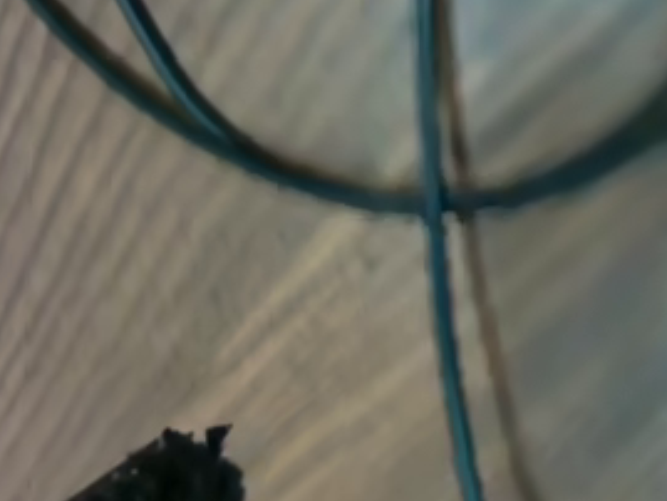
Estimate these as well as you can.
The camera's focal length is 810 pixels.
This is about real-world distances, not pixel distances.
pixel (544, 207) ↔ pixel (613, 358) distance ... 39 mm
depth diff pixel (276, 474) - pixel (326, 219) ... 35 mm
camera depth of pixel (544, 207) ... 175 mm
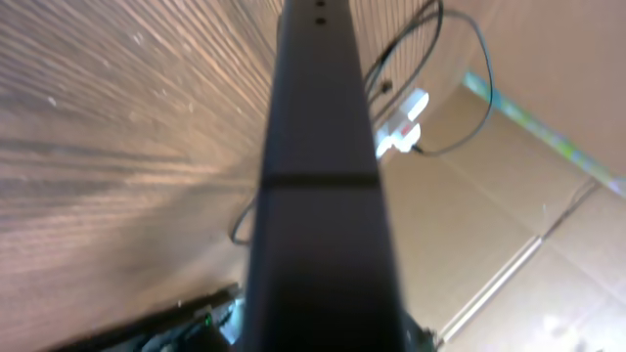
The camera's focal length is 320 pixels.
pixel (98, 56) ↔ the socket at (401, 123) distance ... 492 mm
depth diff pixel (526, 327) - the socket at (401, 123) ... 272 mm
camera depth of pixel (33, 43) ... 110 mm
